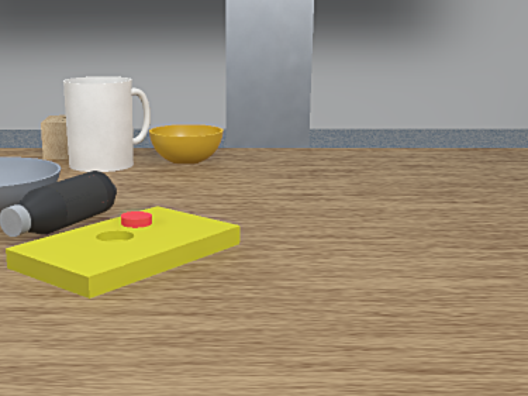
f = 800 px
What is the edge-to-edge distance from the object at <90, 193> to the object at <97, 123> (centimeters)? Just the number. 20
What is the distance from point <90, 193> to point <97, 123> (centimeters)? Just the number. 27
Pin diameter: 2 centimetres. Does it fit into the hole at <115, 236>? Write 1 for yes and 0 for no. 1
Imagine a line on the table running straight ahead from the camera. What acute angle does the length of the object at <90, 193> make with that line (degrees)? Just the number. 25
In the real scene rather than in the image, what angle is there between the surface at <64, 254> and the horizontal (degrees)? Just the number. 0
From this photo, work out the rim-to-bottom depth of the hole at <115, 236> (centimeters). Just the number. 1
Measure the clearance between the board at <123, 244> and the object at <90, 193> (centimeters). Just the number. 4
